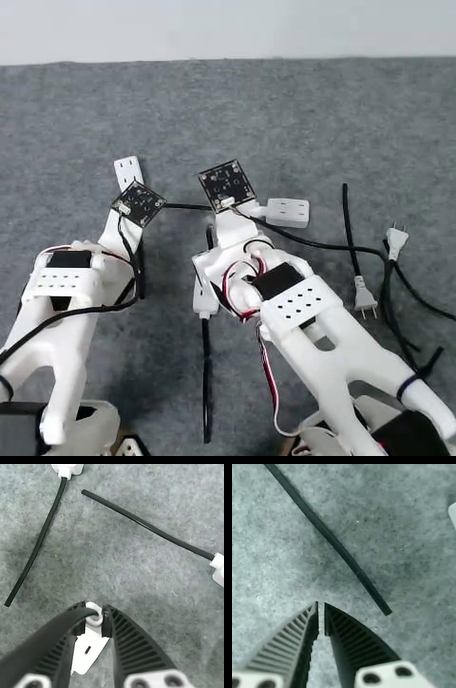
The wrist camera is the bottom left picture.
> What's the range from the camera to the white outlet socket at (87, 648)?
17.9 cm
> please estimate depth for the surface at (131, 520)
20.2 cm
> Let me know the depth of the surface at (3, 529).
21.3 cm
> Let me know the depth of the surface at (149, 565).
19.4 cm
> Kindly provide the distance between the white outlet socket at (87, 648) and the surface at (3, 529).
14.6 cm
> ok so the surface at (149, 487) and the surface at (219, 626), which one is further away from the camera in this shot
The surface at (149, 487)
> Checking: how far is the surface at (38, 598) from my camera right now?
19.5 cm
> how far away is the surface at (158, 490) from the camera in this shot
20.6 cm
